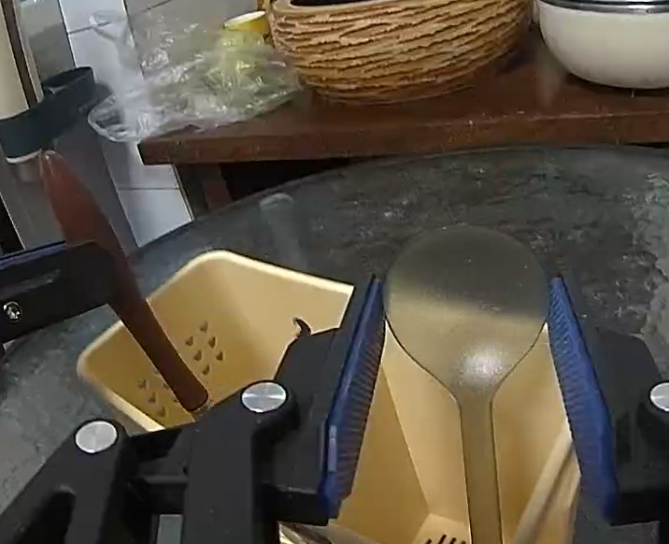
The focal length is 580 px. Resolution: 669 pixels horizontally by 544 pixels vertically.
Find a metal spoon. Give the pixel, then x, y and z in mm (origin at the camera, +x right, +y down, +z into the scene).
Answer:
[465, 293], at (28, 5, 122)

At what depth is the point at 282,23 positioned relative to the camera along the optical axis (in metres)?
0.73

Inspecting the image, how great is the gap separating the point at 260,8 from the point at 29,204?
23.46 inches

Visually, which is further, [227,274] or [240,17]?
[240,17]

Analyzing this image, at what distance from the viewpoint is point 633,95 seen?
0.59 meters

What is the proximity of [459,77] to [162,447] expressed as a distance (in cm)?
69.3

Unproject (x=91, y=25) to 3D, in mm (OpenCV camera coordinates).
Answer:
(-423, -372, 833)

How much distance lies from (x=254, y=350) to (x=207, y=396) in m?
0.03

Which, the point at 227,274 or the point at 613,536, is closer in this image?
the point at 227,274

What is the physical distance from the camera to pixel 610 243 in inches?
15.71

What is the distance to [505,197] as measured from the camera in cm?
49.6

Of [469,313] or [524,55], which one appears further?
[524,55]

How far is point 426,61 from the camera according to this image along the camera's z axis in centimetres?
66.8

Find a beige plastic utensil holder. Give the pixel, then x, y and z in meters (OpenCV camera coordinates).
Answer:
(239, 322), at (-0.036, 0.020, 0.219)

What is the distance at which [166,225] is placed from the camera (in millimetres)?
1037

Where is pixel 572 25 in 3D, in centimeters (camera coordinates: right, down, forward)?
(26.6, -27.6, 56.7)

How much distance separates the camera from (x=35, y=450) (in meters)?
0.37

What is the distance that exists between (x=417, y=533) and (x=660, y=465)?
187 mm

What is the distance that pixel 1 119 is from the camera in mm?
725
